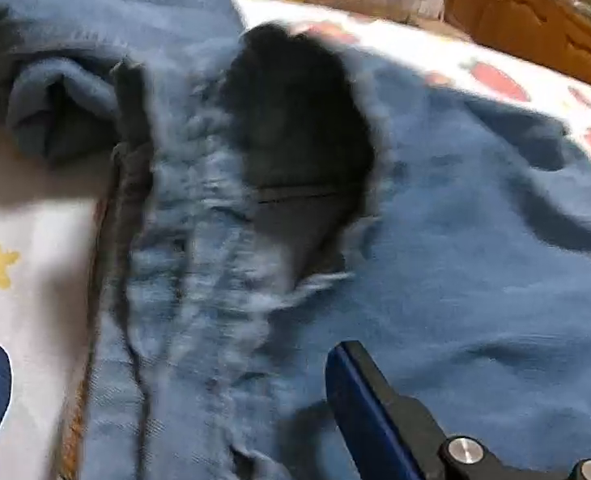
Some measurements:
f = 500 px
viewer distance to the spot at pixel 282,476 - 0.11 m
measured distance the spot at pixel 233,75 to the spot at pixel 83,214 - 0.09 m
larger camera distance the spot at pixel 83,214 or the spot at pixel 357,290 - The spot at pixel 83,214
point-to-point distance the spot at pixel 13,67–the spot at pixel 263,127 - 0.11 m
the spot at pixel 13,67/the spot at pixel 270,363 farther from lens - The spot at pixel 13,67
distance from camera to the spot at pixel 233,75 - 0.15 m
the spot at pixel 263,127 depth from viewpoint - 0.15 m
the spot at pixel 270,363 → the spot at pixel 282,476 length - 0.03 m
